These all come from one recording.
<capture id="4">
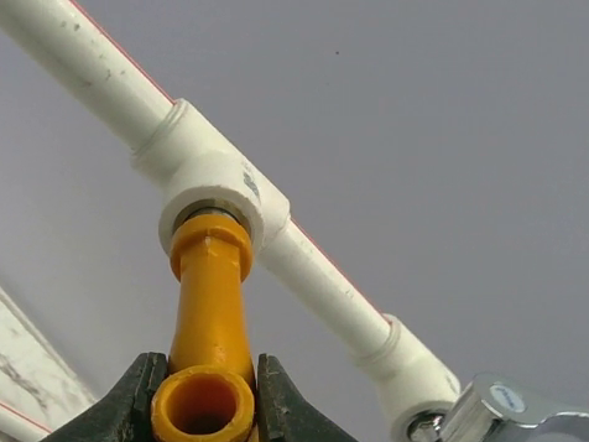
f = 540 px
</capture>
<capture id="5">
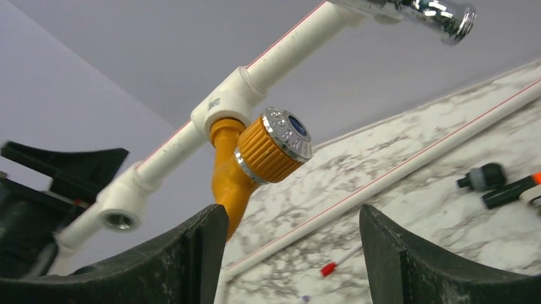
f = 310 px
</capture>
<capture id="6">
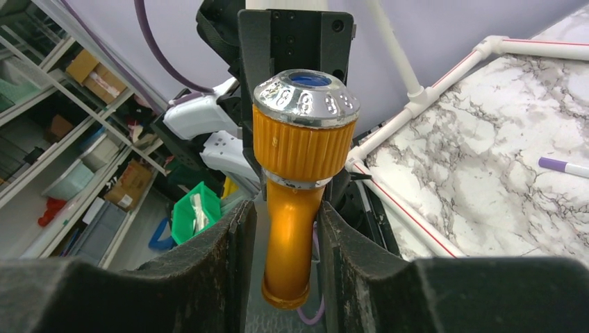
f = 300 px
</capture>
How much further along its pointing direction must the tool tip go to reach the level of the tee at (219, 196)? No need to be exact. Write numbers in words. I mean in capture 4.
Fifty-nine millimetres.
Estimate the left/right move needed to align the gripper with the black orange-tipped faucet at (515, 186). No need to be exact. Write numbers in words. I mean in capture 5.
Right: three hundred seven millimetres.
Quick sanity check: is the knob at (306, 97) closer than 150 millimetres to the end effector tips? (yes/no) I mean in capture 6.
Yes.
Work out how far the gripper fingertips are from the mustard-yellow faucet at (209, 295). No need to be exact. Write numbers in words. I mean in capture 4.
Twenty millimetres.
